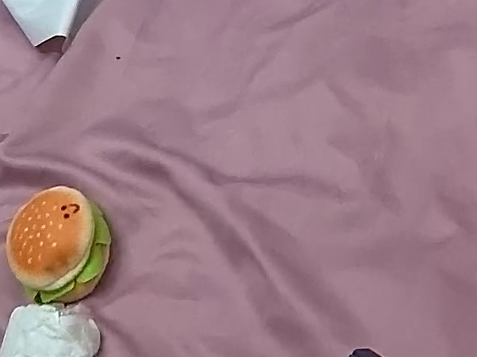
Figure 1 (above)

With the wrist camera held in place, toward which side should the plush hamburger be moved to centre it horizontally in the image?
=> right
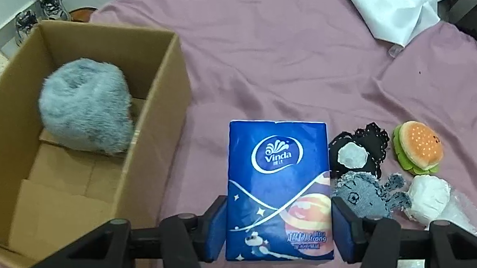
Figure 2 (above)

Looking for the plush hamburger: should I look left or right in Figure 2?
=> right
